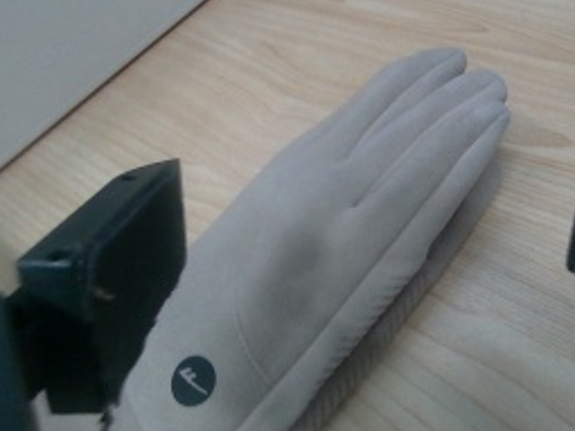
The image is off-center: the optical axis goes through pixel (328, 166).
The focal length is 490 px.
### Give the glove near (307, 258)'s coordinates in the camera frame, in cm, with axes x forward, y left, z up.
(17.7, 0.7, -3.3)

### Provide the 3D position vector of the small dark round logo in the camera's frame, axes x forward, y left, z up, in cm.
(16.2, 4.4, -7.0)

